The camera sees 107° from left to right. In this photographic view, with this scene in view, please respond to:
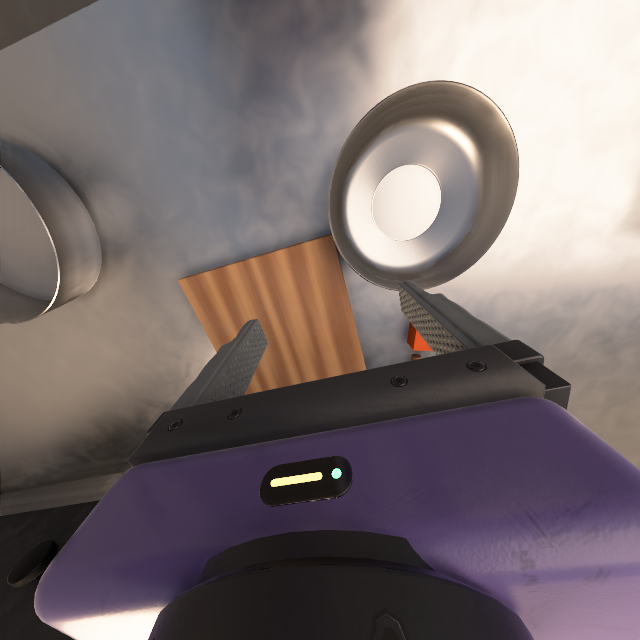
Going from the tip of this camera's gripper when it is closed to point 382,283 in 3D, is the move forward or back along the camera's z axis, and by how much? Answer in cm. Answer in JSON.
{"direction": "forward", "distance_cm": 19.9}

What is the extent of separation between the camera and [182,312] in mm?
488

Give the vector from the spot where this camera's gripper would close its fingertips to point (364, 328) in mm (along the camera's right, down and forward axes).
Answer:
(86, 22, 306)

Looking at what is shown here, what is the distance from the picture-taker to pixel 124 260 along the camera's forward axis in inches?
17.57

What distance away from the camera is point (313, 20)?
12.13 inches

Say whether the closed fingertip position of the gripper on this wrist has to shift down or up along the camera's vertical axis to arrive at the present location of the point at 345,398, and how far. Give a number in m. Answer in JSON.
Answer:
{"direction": "down", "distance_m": 0.026}

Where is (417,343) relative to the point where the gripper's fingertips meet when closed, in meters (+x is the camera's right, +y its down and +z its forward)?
(0.181, 0.049, 0.267)

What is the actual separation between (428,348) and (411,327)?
0.167 ft

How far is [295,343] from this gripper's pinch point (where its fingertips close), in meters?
0.310

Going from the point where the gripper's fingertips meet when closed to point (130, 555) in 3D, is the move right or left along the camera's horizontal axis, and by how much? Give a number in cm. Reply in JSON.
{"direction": "left", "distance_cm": 4.2}

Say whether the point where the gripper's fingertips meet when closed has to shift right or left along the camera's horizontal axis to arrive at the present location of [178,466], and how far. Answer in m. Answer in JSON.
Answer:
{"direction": "left", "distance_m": 0.043}

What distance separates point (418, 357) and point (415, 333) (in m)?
0.077

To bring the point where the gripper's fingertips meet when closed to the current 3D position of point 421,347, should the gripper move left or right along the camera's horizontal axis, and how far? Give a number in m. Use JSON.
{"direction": "right", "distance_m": 0.190}

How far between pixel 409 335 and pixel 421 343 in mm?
32

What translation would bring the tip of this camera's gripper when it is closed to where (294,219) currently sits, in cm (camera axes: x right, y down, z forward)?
(-5.2, -17.1, 22.3)

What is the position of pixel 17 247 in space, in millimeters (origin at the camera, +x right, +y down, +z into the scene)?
(-564, -135, 437)

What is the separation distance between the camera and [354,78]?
1.084ft

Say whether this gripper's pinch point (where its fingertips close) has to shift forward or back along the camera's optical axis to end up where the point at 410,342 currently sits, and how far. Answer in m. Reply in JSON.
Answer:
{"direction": "forward", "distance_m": 0.286}

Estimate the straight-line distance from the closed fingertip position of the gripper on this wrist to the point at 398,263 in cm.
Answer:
28.1

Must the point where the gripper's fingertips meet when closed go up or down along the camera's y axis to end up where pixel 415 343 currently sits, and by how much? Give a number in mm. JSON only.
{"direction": "down", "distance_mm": 49}
